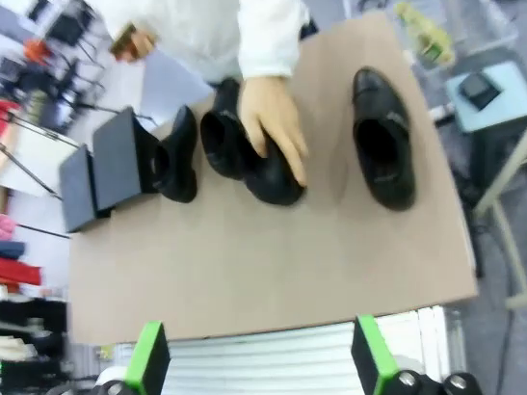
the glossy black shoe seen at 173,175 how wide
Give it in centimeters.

9.4 centimeters.

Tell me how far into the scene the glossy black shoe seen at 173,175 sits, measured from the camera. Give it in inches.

29.5 inches.

